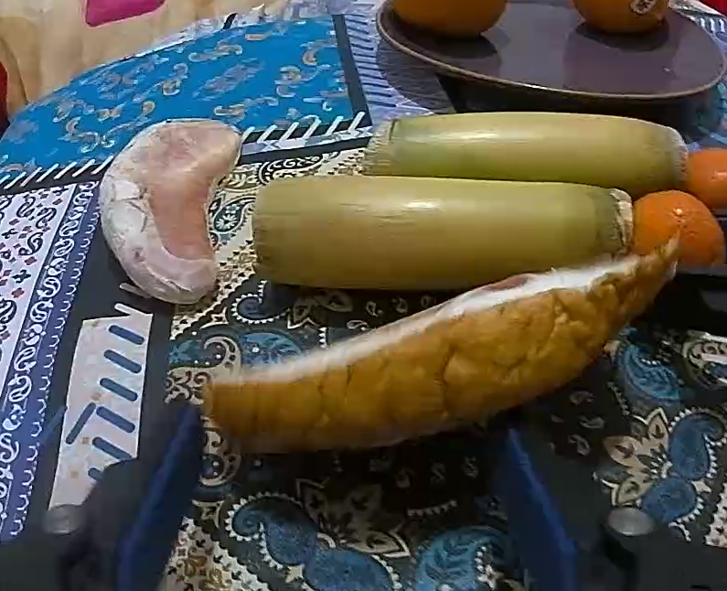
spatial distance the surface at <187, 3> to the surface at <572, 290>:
51.3 cm.
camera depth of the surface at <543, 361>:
10.4 cm.
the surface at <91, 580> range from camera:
6.5 cm.
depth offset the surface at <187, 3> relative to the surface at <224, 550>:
35.4 cm.
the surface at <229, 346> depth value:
16.7 cm.
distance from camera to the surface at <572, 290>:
10.4 cm.
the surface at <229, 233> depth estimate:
20.2 cm.
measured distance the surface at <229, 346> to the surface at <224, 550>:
6.4 cm.
